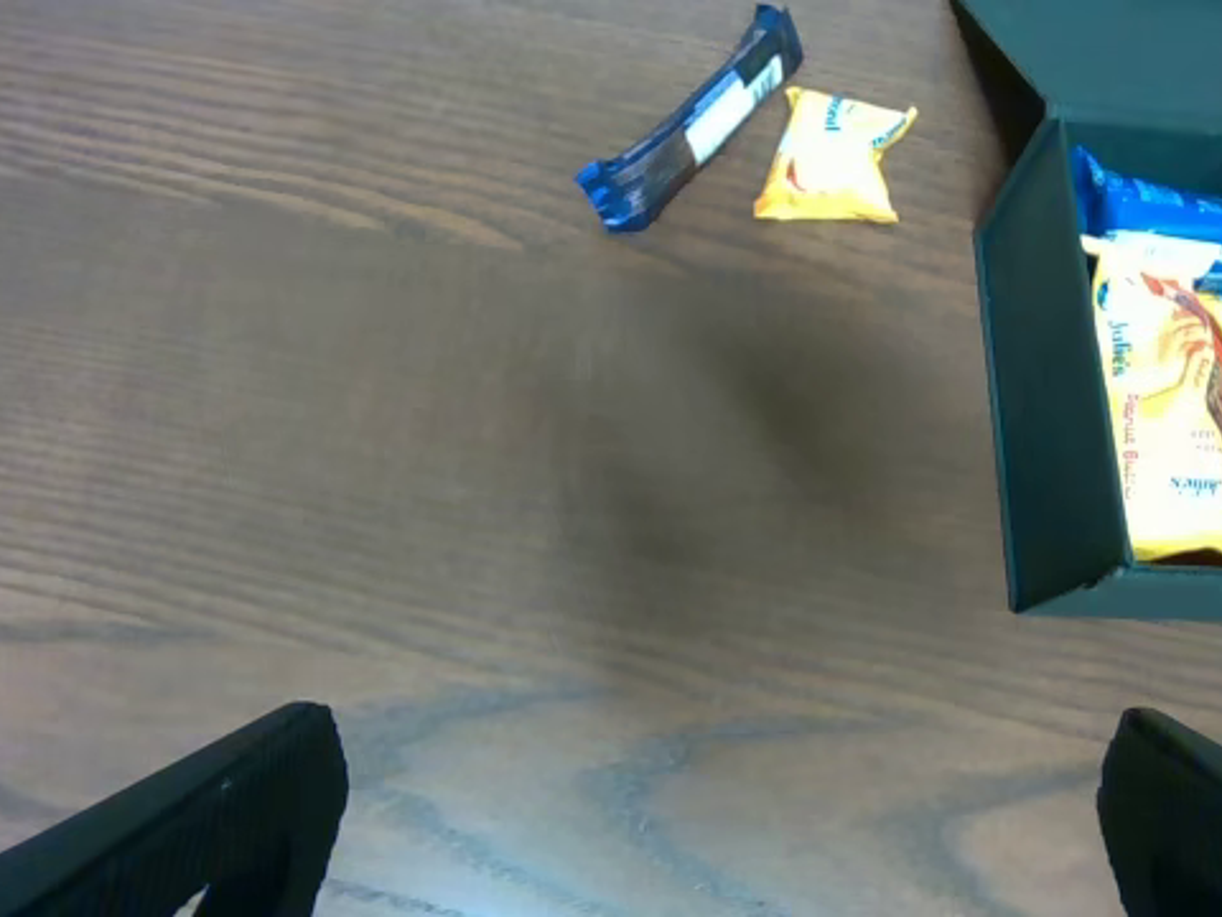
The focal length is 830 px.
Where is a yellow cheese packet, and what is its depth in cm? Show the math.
Pixel: (826, 182)
Edges: (825, 216), (845, 101)
Span in the image = sqrt((845 - 825)^2 + (216 - 101)^2) = 117 px
Real span ≈ 5.3 cm
Depth = focal length * real span / span in the image = 830 * 5.3 / 117 = 37.6 cm
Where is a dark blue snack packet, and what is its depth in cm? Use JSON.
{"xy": [627, 182], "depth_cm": 35.4}
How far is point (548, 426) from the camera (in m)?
0.340
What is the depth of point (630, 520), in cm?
32.9
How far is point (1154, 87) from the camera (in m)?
0.335
